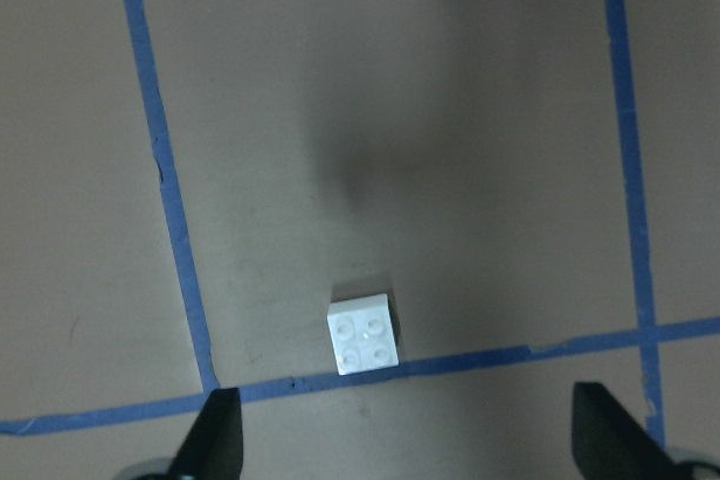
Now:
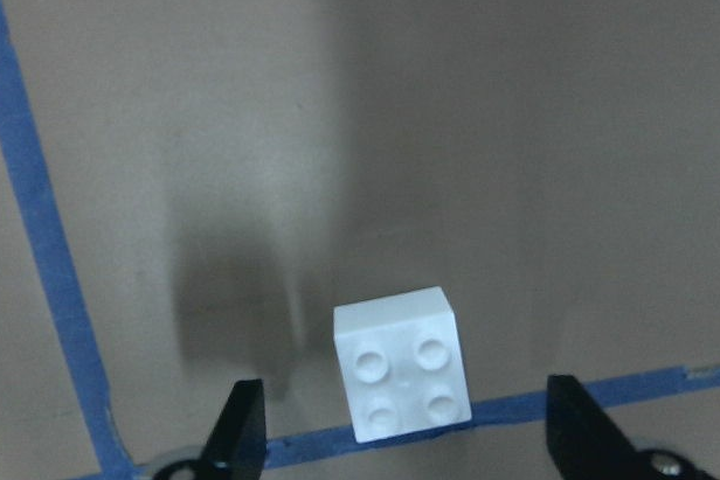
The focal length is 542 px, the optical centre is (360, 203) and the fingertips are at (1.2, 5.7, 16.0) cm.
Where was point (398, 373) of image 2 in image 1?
[358, 336]
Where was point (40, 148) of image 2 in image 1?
[184, 218]
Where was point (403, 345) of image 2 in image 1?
[361, 322]
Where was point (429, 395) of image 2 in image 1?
[374, 349]
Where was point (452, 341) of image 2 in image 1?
[386, 321]
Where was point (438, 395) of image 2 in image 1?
[379, 349]
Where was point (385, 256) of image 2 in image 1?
[357, 276]
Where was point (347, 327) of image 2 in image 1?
[334, 313]
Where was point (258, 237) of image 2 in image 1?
[290, 265]
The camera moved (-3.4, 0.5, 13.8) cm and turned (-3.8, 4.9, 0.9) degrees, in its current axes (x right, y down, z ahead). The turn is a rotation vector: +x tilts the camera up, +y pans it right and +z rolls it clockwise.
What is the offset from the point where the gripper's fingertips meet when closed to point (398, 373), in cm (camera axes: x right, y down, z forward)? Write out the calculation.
Same point in image 1: (358, 336)
Lens distortion: small
With the camera's turn undone = (358, 336) rotated by (3.8, -4.9, -0.9) degrees = (314, 299)
Disparity in x = 314 - 398 = -84 px
Pixels from centre = 314 - 360 = -46 px
Depth = (focal length * move right - pixels from centre * move ahead) / disparity = (542 * (-3.4) - (-46) * 13.8) / (-84) = (-1842.8 - (-634.8)) / (-84) = -1208 / (-84) = 14.4 cm
Right of the camera = (x - centre x) * depth / focal length = (398 - 360) * 14.4 / 542 = 1.0 cm
Down from the camera = (y - centre y) * depth / focal length = (373 - 203) * 14.4 / 542 = 4.5 cm
From the fingertips = (right, down, depth) - fingertips = (1.0, 4.5, 14.4) - (1.2, 5.7, 16.0) = (-0.2, -1.2, -1.6) cm
If I closed now, would that point be between the fingertips? maybe
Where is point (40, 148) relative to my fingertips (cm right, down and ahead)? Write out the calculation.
Same point in image 1: (184, 218)
Lens distortion: small
With the camera's turn undone = (184, 218) rotated by (3.8, -4.9, -0.9) degrees = (131, 185)
Disparity in x = 131 - 40 = 91 px
Pixels from centre = 131 - 360 = -229 px
Depth = (focal length * move right - pixels from centre * move ahead) / disparity = (542 * (-3.4) - (-229) * 13.8) / 91 = (-1842.8 - (-3160.2)) / 91 = 1317.4 / 91 = 14.5 cm
Right of the camera = (x - centre x) * depth / focal length = (40 - 360) * 14.5 / 542 = -8.6 cm
Down from the camera = (y - centre y) * depth / focal length = (148 - 203) * 14.5 / 542 = -1.5 cm
From the fingertips = (right, down, depth) - fingertips = (-8.6, -1.5, 14.5) - (1.2, 5.7, 16.0) = (-9.8, -7.2, -1.5) cm
If I closed now, would that point be between the fingertips? no
